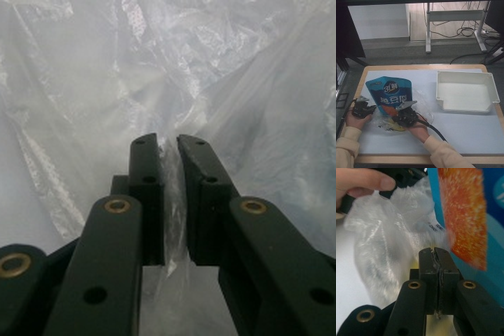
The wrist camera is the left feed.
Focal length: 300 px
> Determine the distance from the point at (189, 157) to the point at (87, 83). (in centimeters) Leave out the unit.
5.3
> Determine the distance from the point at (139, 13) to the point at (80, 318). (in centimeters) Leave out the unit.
12.6
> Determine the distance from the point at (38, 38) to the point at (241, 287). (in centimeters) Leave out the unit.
11.2
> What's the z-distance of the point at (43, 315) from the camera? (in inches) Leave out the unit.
2.2
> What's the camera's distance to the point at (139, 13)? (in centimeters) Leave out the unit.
13.2
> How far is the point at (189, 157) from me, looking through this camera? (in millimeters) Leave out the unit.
92
